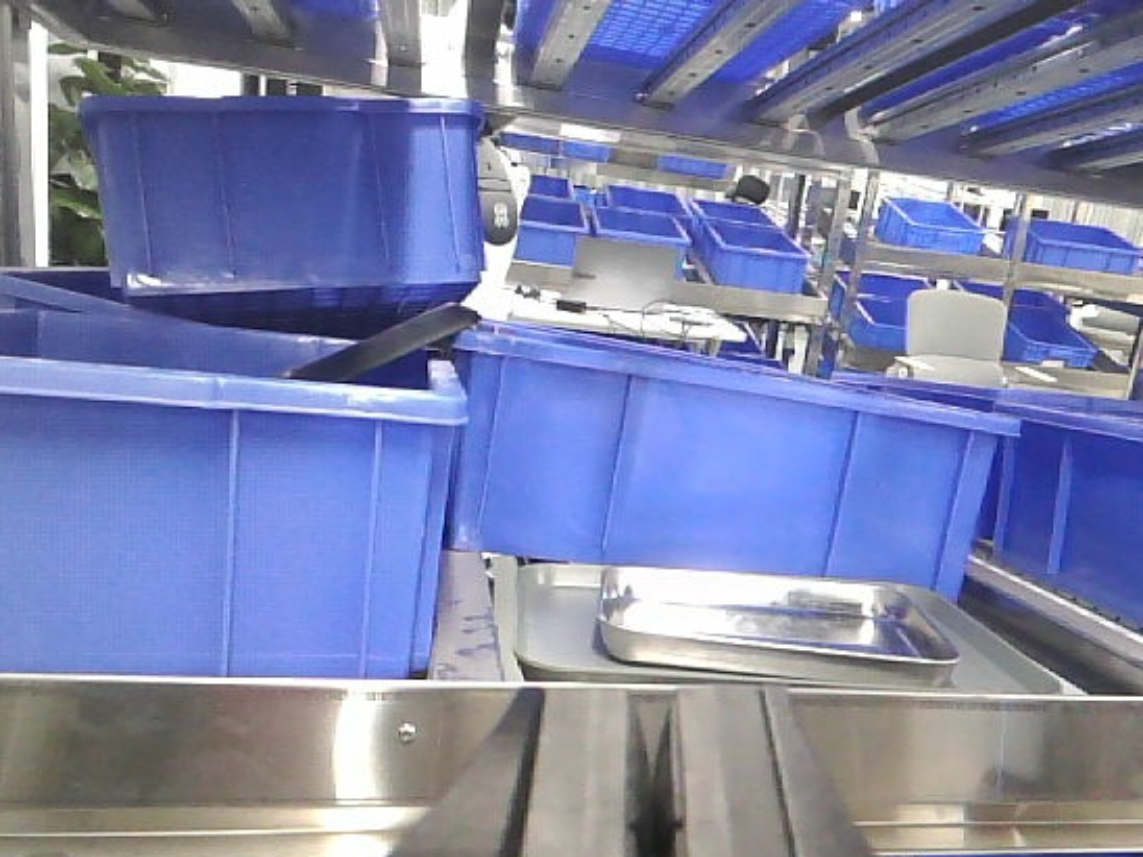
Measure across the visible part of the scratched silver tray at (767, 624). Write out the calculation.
Actual size: about 23.9 cm
Opposite edges: (599, 612), (946, 638)
Apparent size = sqrt((946 - 599)^2 + (638 - 612)^2) = 348 px
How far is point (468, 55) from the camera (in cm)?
120.2
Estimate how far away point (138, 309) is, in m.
0.959
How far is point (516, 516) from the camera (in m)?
0.817
